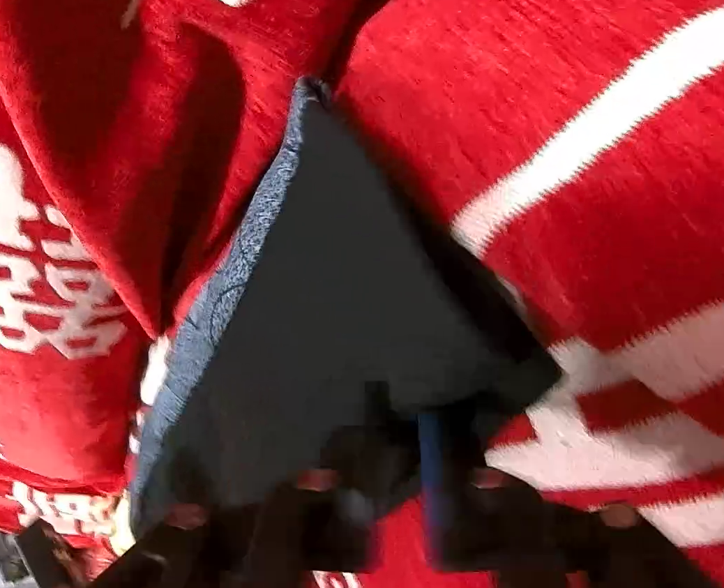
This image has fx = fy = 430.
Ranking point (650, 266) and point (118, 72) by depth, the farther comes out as point (118, 72).
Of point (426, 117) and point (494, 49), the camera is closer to point (494, 49).
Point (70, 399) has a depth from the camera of 14.1 inches.
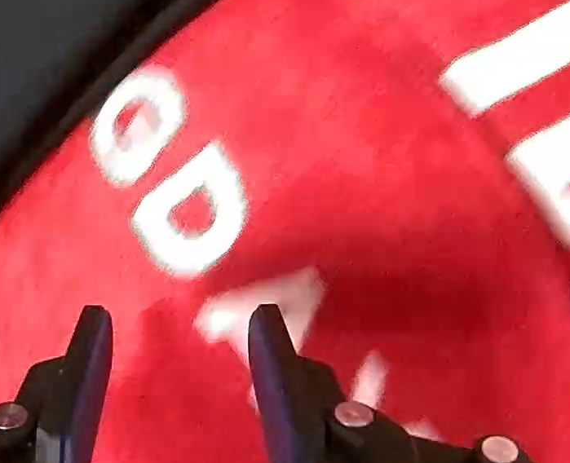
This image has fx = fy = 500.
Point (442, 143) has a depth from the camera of 5.9 inches.
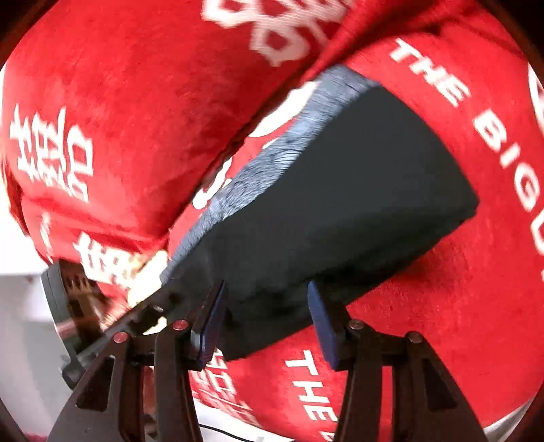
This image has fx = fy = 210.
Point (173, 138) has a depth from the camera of 9.5 inches.
